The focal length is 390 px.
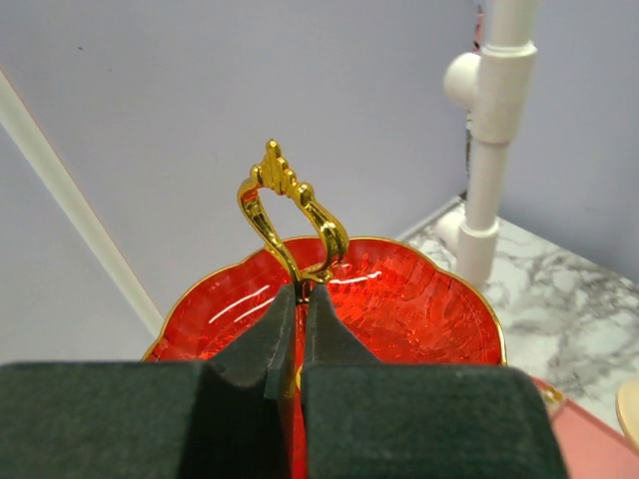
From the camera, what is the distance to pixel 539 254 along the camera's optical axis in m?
0.743

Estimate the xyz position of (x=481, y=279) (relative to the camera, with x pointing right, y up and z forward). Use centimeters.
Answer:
(15.5, -3.5, 38.2)

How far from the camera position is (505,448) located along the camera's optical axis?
0.097 feet

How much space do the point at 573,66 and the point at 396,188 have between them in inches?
13.70

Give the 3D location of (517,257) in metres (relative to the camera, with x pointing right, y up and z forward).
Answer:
(0.374, -0.026, 0.747)

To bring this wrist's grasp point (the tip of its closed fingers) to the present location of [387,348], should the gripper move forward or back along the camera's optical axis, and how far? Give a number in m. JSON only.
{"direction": "forward", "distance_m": 0.044}

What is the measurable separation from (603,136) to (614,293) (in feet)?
0.865

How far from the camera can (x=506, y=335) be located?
630 mm

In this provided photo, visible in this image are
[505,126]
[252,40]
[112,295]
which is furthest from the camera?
[112,295]

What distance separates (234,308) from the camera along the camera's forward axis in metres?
0.207

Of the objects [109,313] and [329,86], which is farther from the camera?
[329,86]

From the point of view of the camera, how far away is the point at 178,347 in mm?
188

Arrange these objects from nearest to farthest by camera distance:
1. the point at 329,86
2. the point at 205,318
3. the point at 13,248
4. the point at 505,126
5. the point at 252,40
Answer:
1. the point at 205,318
2. the point at 505,126
3. the point at 13,248
4. the point at 252,40
5. the point at 329,86

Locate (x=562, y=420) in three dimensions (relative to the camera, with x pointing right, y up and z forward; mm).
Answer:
(321, -236, 518)

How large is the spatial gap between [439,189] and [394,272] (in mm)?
712

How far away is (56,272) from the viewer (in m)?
0.469

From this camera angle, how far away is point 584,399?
0.537m

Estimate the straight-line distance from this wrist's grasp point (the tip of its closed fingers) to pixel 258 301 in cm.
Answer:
6.8

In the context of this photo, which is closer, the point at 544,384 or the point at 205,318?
the point at 205,318

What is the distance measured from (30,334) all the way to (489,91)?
1.886 feet

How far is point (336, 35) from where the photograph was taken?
55.5 centimetres

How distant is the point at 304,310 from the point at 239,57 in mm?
444

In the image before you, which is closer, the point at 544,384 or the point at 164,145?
the point at 164,145

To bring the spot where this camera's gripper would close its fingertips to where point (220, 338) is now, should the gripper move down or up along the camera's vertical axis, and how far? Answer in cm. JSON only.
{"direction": "down", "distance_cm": 2.9}

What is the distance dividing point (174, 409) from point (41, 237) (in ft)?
1.672

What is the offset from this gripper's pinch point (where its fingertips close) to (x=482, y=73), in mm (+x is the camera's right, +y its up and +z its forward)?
(117, 136, 117)

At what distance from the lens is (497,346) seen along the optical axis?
6.52 inches
